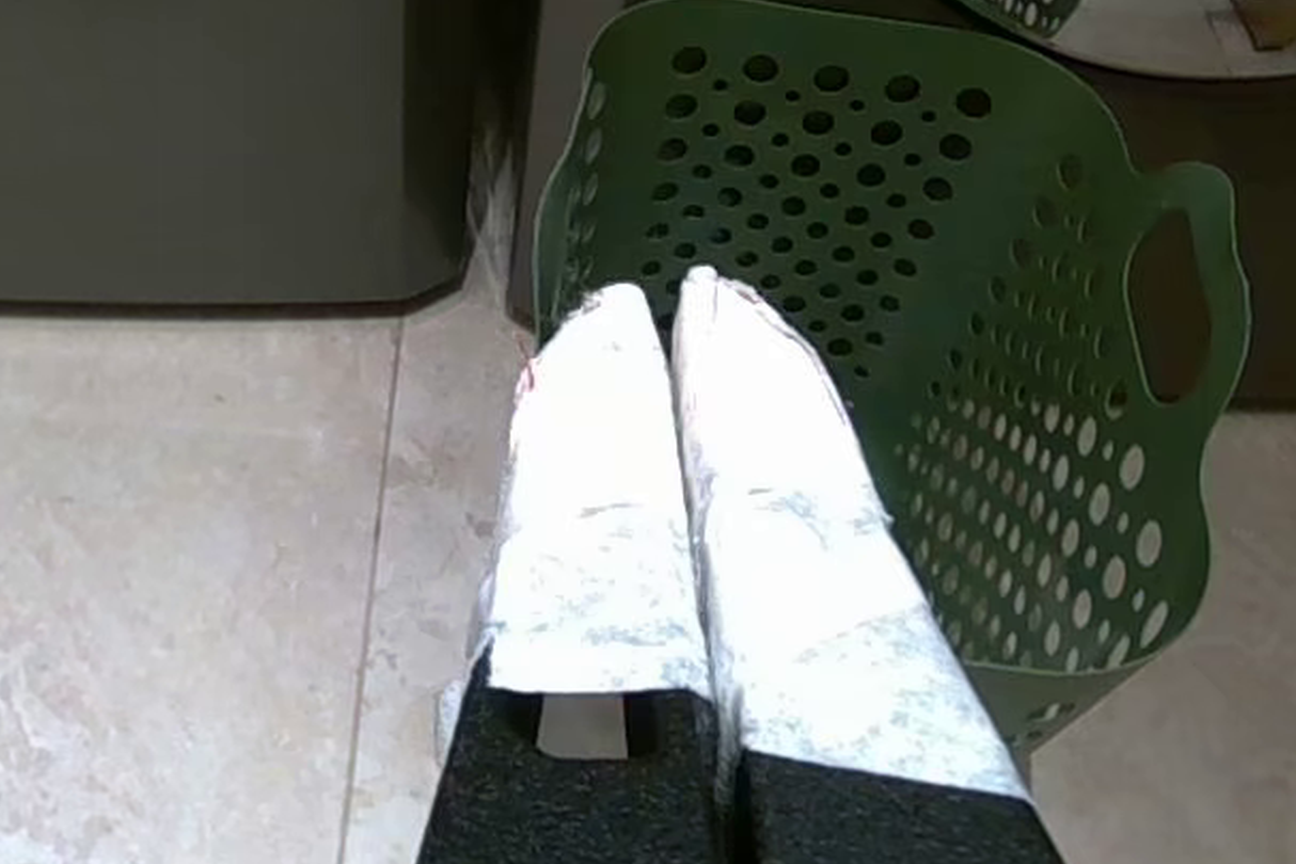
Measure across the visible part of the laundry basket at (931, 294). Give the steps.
True size ≈ 37.9 cm
Edges: (620, 18), (1206, 537)
Apparent size = √((1206 − 620)² + (537 − 18)²) = 783 px
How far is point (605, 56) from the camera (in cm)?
70.7
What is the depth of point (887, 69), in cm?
74.8
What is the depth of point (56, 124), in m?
0.813
